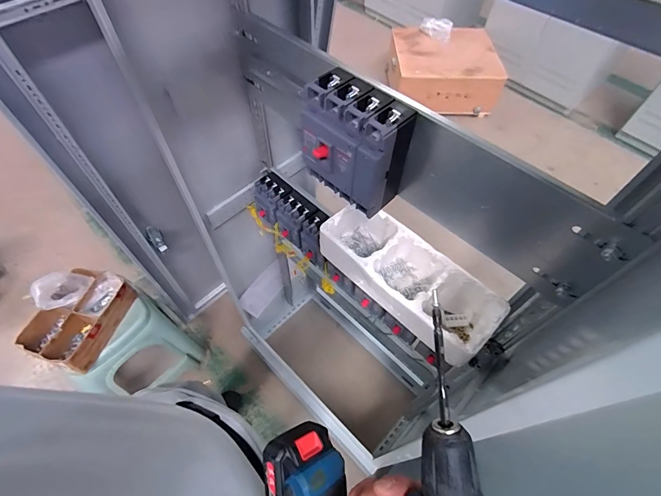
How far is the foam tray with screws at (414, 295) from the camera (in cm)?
67.2
